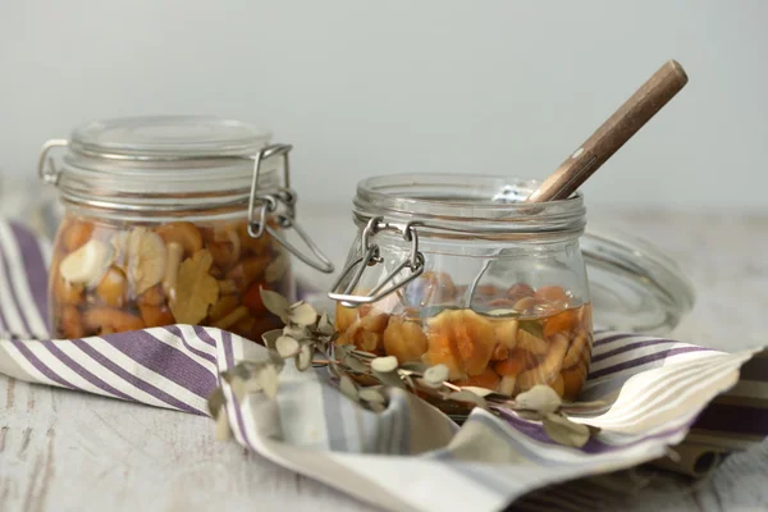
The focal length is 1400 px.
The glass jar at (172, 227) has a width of 10.3 cm.
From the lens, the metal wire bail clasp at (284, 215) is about 63.9 cm away.
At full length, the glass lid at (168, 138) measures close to 8.9 cm.
